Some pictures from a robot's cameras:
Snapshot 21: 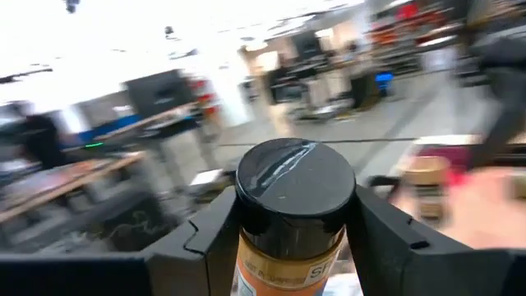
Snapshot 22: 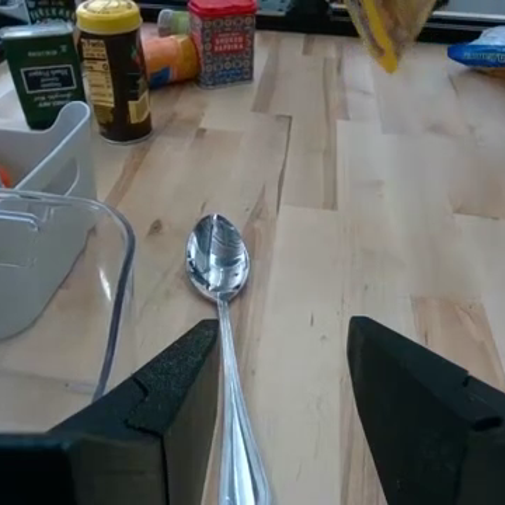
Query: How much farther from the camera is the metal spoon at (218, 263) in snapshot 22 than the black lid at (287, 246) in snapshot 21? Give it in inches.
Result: 7.2 in
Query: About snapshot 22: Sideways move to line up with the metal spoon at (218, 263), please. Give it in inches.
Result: Left by 1.0 in
